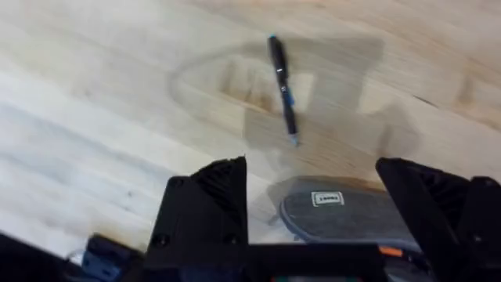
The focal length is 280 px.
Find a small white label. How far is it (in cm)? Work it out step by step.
Position in the image: (322, 198)
Edge pixels: (311, 199), (343, 199)
Apparent span = 343 − 311 = 32 px
Actual span ≈ 3.9 cm
Depth = focal length × actual span / apparent span = 280 × 3.9 / 32 = 34.1 cm
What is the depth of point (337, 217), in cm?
34.2
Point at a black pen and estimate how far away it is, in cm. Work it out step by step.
Position in the image: (277, 50)
Edge pixels: (273, 35), (298, 144)
Apparent span = √((298 − 273)² + (144 − 35)²) = 112 px
Actual span ≈ 14.6 cm
Depth = focal length × actual span / apparent span = 280 × 14.6 / 112 = 36.5 cm
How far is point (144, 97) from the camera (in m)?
0.400
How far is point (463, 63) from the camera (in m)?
0.351
